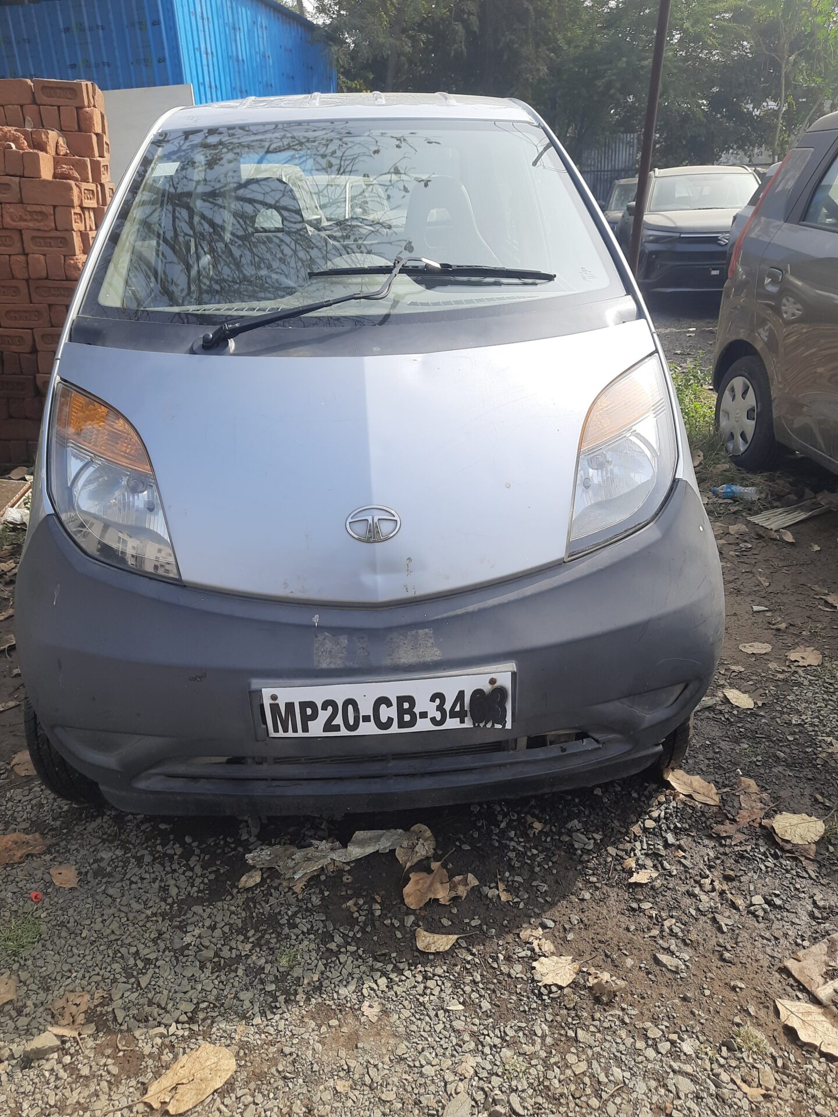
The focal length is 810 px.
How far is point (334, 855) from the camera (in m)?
1.715
